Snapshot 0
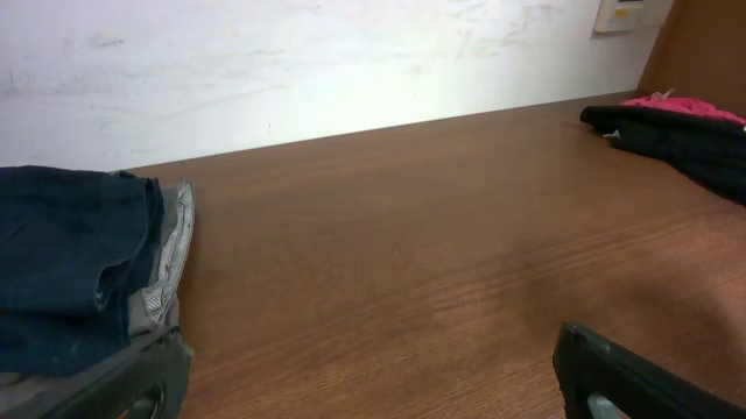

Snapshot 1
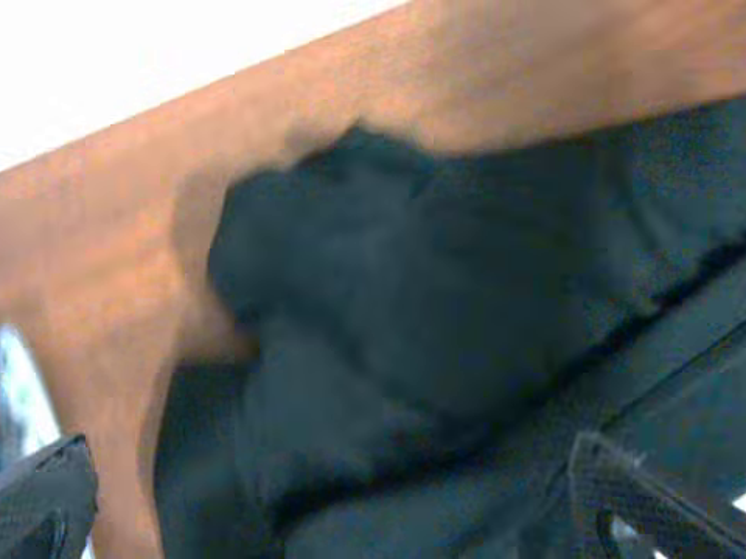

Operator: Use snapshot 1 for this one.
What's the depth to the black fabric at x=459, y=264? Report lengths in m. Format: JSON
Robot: {"value_m": 0.363}
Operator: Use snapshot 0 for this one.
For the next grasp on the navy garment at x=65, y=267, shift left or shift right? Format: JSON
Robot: {"value": "left"}
